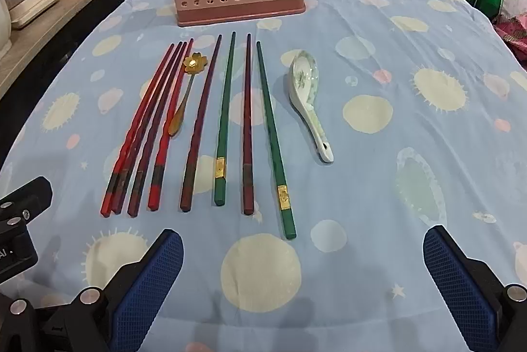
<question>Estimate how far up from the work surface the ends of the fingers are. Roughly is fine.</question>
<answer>65 mm</answer>
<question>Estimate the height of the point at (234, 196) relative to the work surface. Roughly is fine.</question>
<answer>0 mm</answer>
